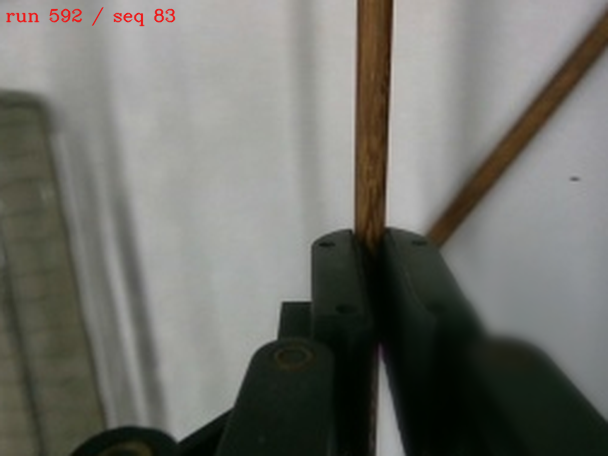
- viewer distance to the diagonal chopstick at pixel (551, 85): 5 inches
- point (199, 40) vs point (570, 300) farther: point (199, 40)
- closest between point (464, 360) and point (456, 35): point (464, 360)
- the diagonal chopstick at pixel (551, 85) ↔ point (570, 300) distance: 2 inches
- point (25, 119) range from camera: 7 inches
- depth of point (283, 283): 6 inches
